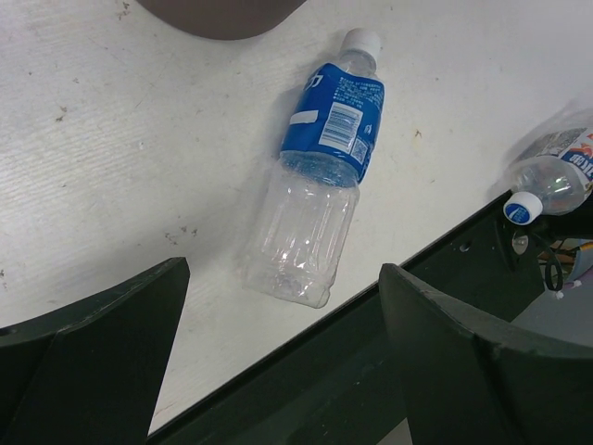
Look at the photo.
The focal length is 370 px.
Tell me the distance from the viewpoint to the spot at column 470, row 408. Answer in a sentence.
The distance from the camera to the spot at column 470, row 408 is 73 mm.
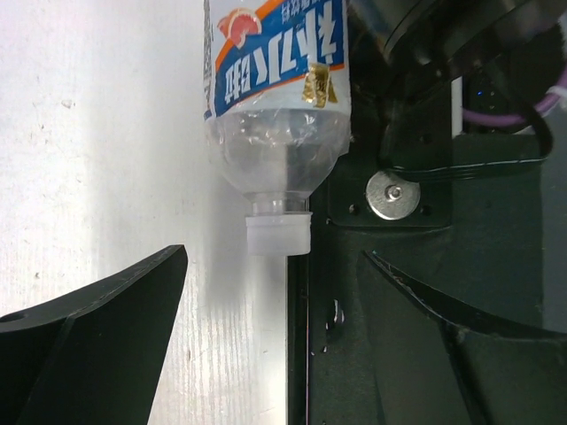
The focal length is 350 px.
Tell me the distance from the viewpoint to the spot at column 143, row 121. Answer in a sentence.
The distance from the camera to the spot at column 143, row 121 is 203 mm.
